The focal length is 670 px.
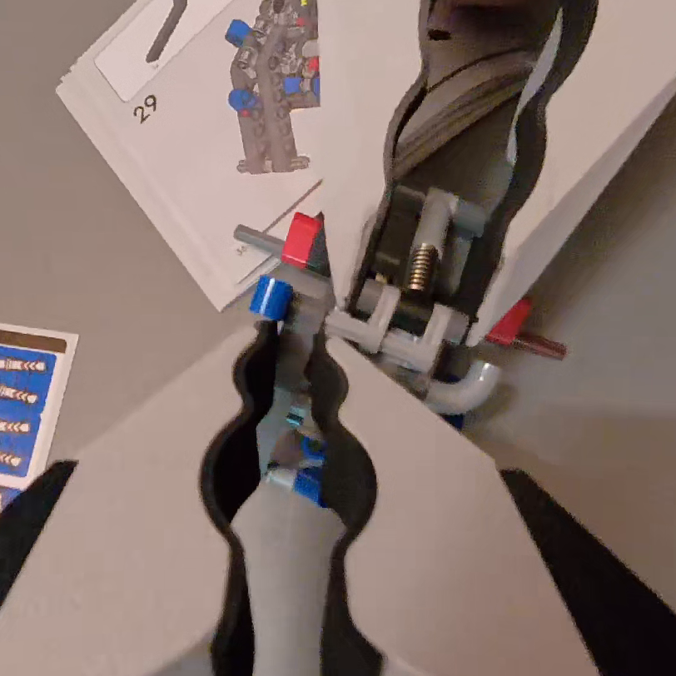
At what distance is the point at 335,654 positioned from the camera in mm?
70

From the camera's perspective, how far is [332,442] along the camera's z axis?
0.337 feet

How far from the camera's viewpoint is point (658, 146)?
0.228 metres

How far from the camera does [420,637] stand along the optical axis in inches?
2.74

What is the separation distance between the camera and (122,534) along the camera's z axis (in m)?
0.080

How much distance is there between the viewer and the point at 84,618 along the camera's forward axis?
6.9cm
